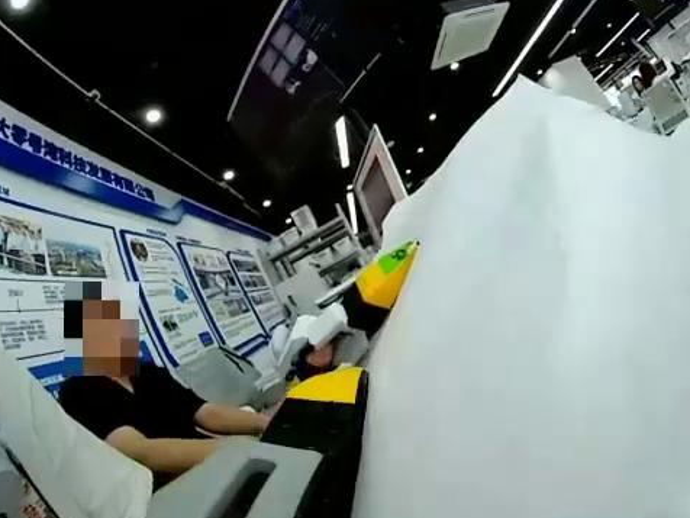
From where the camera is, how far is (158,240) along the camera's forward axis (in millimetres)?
2169

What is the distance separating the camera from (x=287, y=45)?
2.153ft

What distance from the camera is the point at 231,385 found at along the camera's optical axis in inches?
66.96

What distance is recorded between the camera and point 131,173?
210.7 centimetres

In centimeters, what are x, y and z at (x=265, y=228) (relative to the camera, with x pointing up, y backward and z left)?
(57.1, -576.3, 153.6)

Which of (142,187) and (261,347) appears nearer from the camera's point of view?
(142,187)

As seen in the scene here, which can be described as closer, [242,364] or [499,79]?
[242,364]

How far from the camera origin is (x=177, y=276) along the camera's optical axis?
222.0 centimetres

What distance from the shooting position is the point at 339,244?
5092mm

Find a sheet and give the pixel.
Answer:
(584, 314)

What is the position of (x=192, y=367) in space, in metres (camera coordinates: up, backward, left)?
(-0.655, -1.560, 0.903)

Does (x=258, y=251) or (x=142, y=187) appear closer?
(x=142, y=187)

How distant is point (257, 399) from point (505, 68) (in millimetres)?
5669

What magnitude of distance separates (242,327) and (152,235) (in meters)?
1.279

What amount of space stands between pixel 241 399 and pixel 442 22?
138.67 inches

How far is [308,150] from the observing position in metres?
0.833

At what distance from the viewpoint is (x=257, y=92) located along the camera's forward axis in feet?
2.637

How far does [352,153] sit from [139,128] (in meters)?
3.421

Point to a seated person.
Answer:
(150, 408)
